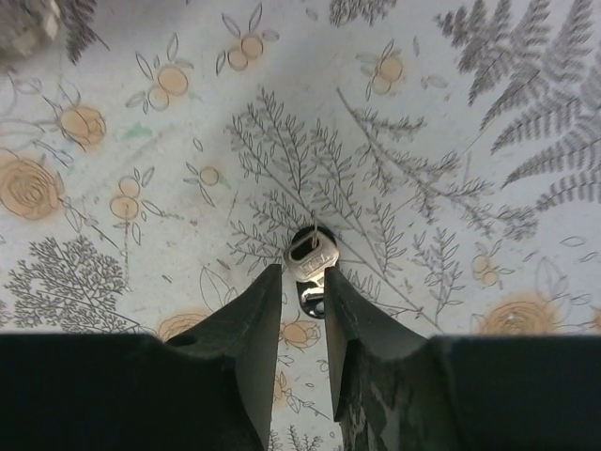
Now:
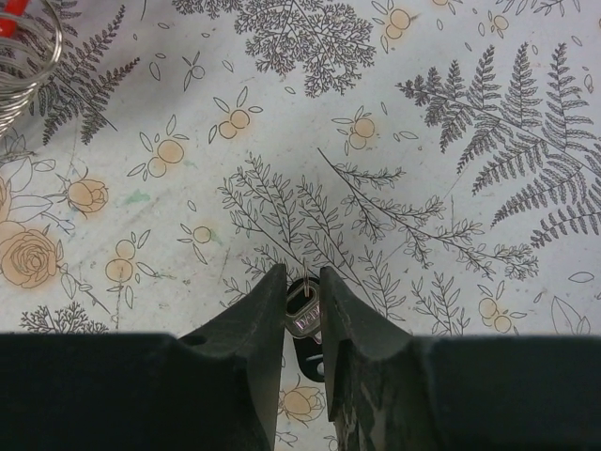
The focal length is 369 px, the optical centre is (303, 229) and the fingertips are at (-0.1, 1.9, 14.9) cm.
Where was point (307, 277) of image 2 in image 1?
[314, 227]
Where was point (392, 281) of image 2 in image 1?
[396, 234]
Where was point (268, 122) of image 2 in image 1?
[284, 53]
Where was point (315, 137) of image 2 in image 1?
[336, 76]
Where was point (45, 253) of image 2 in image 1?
[44, 185]
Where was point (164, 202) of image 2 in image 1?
[168, 139]
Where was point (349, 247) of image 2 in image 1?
[358, 198]
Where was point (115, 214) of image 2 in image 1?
[116, 148]
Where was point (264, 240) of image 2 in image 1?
[273, 185]
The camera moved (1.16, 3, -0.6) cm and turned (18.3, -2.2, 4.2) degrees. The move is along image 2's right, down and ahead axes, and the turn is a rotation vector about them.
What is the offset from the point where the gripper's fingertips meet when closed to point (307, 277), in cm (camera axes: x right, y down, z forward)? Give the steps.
In image 1: (314, 227)
Lens distortion: small
Corrected for the turn = (314, 227) rotated by (-18.3, 2.2, -4.2) degrees = (334, 347)
Disparity in y = 347 − 277 = 70 px
Pixels from centre = 347 − 229 = 118 px
Depth = (focal length × move down − pixels from centre × move ahead) ÷ disparity = (369 × 3 − 118 × (-0.6)) ÷ 70 = (1107 − (-70.8)) ÷ 70 = 1177.8 ÷ 70 = 16.8 cm
Right of the camera = (x − centre x) × depth ÷ focal length = (307 − 303) × 16.8 ÷ 369 = 0.2 cm
Down from the camera = (y − centre y) × depth ÷ focal length = (277 − 229) × 16.8 ÷ 369 = 2.2 cm
From the fingertips = (right, down, depth) − fingertips = (0.2, 2.2, 16.8) − (-0.1, 1.9, 14.9) = (0.3, 0.3, 1.9) cm
Between the fingers? maybe
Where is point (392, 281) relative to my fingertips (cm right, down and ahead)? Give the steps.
In image 1: (396, 234)
Lens distortion: small
Corrected for the turn = (396, 234) rotated by (-18.3, 2.2, -4.2) degrees = (422, 349)
Disparity in y = 349 − 281 = 68 px
Pixels from centre = 349 − 229 = 120 px
Depth = (focal length × move down − pixels from centre × move ahead) ÷ disparity = (369 × 3 − 120 × (-0.6)) ÷ 68 = (1107 − (-72)) ÷ 68 = 1179 ÷ 68 = 17.3 cm
Right of the camera = (x − centre x) × depth ÷ focal length = (392 − 303) × 17.3 ÷ 369 = 4.2 cm
Down from the camera = (y − centre y) × depth ÷ focal length = (281 − 229) × 17.3 ÷ 369 = 2.4 cm
From the fingertips = (right, down, depth) − fingertips = (4.2, 2.4, 17.3) − (-0.1, 1.9, 14.9) = (4.3, 0.5, 2.4) cm
Between the fingers? no
